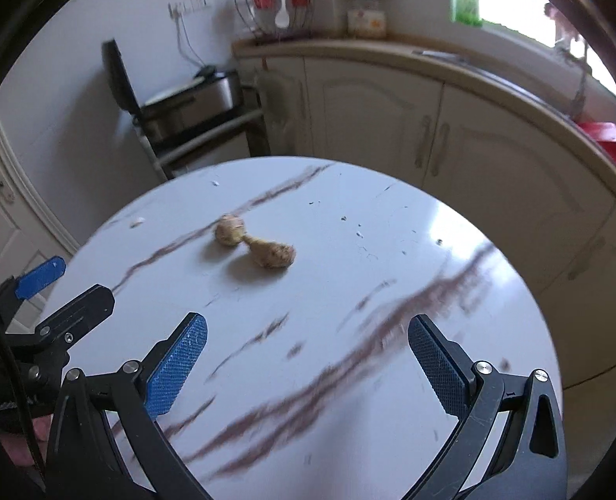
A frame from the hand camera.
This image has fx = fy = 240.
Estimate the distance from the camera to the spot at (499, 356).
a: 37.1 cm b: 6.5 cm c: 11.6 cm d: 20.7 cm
c

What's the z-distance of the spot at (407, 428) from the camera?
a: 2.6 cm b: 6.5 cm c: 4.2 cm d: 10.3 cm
d

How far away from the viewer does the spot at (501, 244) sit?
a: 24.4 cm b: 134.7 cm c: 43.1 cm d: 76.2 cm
c

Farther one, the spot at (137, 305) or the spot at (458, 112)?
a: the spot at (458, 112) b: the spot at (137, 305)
a

